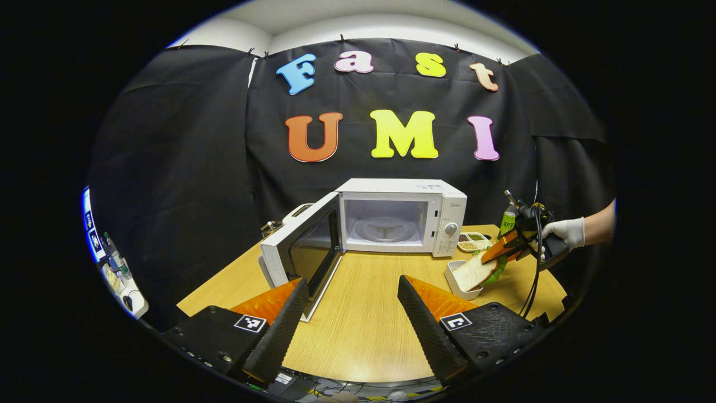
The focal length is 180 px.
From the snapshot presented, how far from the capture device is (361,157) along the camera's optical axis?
2.784 ft

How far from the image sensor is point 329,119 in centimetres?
80.8

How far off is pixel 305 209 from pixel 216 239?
56.5 centimetres

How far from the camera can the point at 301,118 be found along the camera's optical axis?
80.5 centimetres

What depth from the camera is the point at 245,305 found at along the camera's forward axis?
0.272 ft

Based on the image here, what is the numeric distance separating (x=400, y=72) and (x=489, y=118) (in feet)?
1.90

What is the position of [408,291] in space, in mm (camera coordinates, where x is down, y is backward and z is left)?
(75, -117, -39)

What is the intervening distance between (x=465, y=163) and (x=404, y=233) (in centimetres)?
54.4

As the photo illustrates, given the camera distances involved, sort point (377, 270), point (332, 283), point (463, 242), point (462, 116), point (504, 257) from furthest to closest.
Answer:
point (462, 116) > point (463, 242) > point (377, 270) > point (332, 283) > point (504, 257)

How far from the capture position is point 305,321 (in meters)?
0.30

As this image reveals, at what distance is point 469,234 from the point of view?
63.6 cm

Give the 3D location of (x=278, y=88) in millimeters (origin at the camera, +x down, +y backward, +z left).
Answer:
(-765, -749, 454)

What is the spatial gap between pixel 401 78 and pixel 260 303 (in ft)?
3.63

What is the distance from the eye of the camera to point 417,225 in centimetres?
64.8

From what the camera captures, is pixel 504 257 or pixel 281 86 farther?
pixel 281 86

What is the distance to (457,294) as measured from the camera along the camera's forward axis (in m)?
0.33

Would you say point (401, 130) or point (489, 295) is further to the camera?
point (401, 130)

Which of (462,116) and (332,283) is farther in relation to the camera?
(462,116)

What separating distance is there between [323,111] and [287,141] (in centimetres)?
25.9

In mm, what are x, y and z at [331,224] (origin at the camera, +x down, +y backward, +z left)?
(62, -500, 71)

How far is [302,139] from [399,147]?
49.4cm

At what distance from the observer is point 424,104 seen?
29.61 inches

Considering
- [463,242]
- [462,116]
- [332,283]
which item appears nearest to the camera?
[332,283]
